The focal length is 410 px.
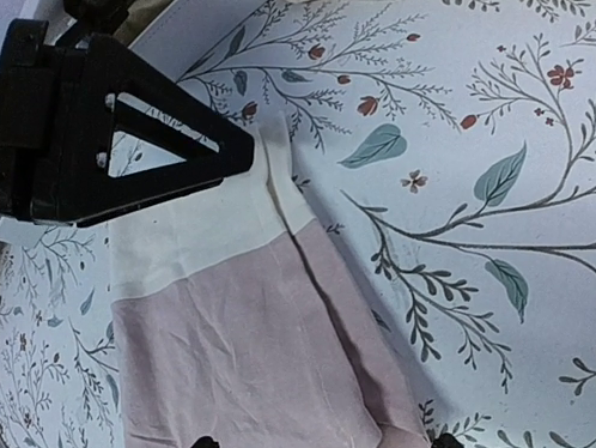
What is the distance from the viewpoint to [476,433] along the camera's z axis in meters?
0.134

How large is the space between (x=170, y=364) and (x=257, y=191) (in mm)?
113

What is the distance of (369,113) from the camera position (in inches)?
7.77

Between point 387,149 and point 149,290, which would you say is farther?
point 149,290

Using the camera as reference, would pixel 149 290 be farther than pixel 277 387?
Yes

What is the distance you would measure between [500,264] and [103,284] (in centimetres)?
26.0

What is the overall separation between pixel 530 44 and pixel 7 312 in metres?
0.517

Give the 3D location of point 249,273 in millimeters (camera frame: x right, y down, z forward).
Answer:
(-25, 25, 208)

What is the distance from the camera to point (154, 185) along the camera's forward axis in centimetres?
14.0

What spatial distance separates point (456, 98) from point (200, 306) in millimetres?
171

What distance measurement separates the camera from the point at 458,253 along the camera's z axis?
0.519 feet

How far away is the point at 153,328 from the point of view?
9.34 inches

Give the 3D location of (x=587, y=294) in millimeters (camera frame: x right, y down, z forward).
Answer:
(110, 26, 127)

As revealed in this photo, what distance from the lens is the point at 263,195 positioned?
8.45 inches

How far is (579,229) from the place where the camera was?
0.441 ft

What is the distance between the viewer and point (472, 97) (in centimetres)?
17.2

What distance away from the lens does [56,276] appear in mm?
318

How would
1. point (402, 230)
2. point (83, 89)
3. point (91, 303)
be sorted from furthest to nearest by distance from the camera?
point (91, 303) > point (402, 230) > point (83, 89)

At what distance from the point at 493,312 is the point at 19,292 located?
0.432 meters

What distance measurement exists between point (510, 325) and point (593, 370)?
0.039 meters

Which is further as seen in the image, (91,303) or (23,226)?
(23,226)

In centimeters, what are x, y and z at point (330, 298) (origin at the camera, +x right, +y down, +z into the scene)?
(1.5, 3.4, 18.2)

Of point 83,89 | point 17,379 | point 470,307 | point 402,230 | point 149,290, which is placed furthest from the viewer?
point 17,379
